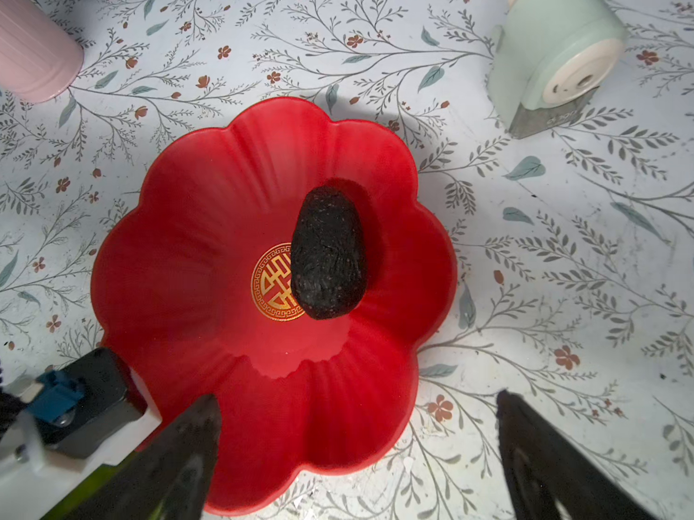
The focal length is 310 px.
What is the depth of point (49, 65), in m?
0.347
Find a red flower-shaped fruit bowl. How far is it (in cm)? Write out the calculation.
Position in the image: (313, 385)
Endpoints: (203, 129), (356, 470)
Span in pixels = sqrt((356 - 203)**2 + (470 - 129)**2) = 374 px
Real span ~ 24.6 cm
Depth = focal length * real span / span in pixels = 310 * 24.6 / 374 = 20.4 cm
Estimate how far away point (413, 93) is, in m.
0.292
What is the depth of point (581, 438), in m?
0.197
